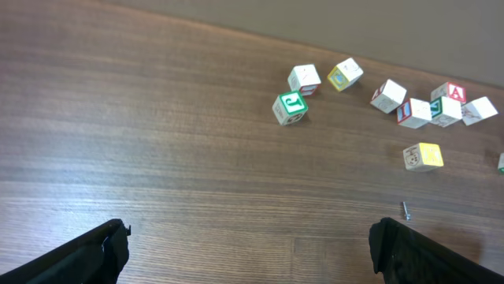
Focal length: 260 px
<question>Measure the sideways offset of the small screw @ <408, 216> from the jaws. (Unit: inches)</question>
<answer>right: 7.7</answer>
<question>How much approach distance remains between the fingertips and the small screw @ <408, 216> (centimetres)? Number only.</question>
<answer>17.5</answer>
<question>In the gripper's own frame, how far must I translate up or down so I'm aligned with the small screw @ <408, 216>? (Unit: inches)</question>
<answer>down: 6.0</answer>
